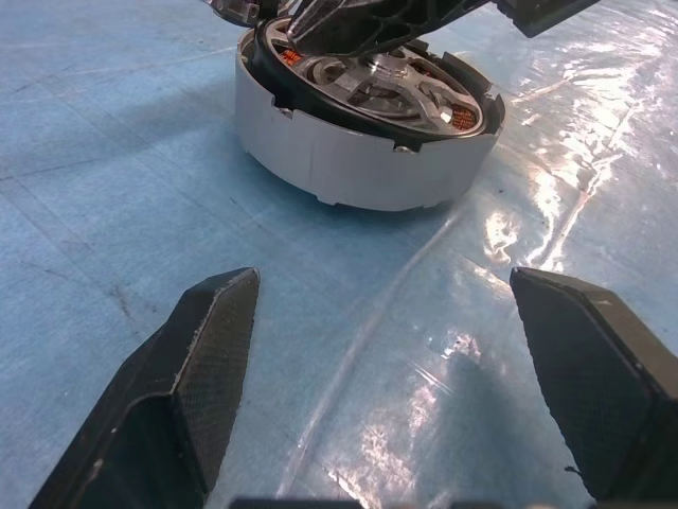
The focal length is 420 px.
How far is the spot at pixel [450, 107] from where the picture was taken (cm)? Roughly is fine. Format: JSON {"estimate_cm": 14}
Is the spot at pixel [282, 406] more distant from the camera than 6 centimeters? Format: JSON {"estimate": true}
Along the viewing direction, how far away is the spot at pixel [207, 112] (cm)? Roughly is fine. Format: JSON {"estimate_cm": 17}
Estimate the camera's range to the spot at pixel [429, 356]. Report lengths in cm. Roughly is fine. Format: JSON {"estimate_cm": 11}
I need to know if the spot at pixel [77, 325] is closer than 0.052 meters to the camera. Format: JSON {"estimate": false}
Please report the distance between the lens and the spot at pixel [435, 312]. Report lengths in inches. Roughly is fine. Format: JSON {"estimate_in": 5}
